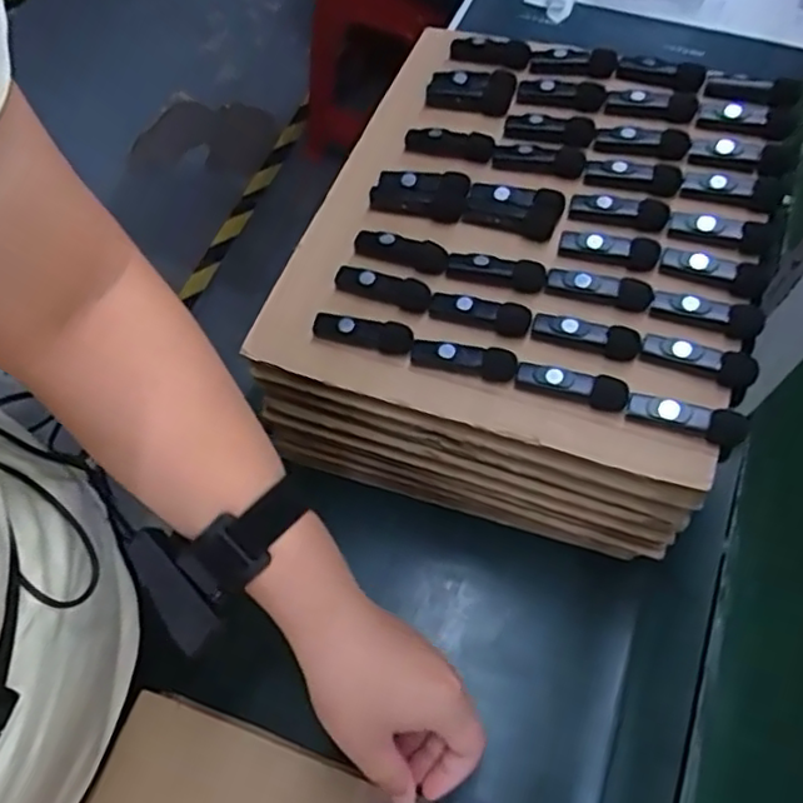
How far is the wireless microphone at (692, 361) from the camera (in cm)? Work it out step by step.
Edge pixels: (643, 338), (755, 378)
Physical span across the line of sight ≈ 7.0 cm
Apparent span = √((755 − 643)² + (378 − 338)²) = 119 px
Focal length ≈ 740 px
Distance from the camera = focal length × physical span / apparent span = 740 × 7.0 / 119 = 43.5 cm
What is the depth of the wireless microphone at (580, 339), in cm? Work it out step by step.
Edge pixels: (532, 327), (641, 347)
Physical span across the line of sight ≈ 6.7 cm
Apparent span = √((641 − 532)² + (347 − 327)²) = 111 px
Distance from the camera = focal length × physical span / apparent span = 740 × 6.7 / 111 = 44.7 cm
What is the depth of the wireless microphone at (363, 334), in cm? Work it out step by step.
Edge pixels: (313, 323), (413, 343)
Physical span across the line of sight ≈ 6.4 cm
Apparent span = √((413 − 313)² + (343 − 323)²) = 102 px
Distance from the camera = focal length × physical span / apparent span = 740 × 6.4 / 102 = 46.4 cm
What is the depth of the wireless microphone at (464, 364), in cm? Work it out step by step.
Edge pixels: (410, 354), (517, 368)
Physical span across the line of sight ≈ 6.6 cm
Apparent span = √((517 − 410)² + (368 − 354)²) = 108 px
Distance from the camera = focal length × physical span / apparent span = 740 × 6.6 / 108 = 45.2 cm
